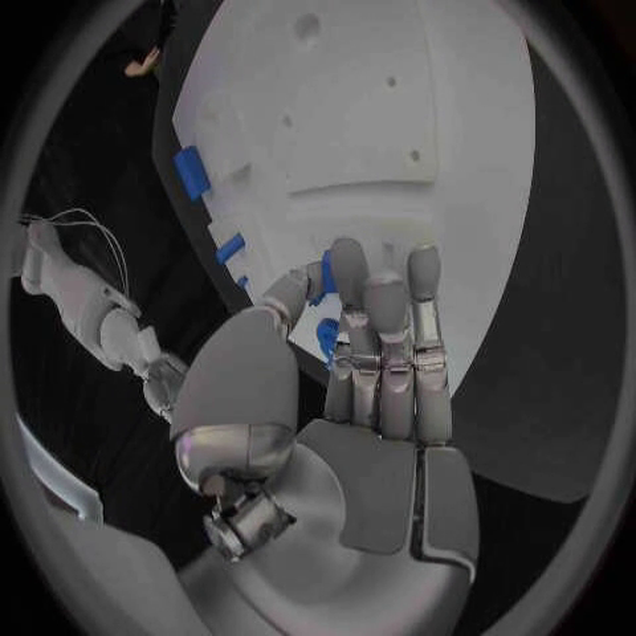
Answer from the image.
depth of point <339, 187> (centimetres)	11.1
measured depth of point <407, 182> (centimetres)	8.5
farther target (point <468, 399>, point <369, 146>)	point <468, 399>
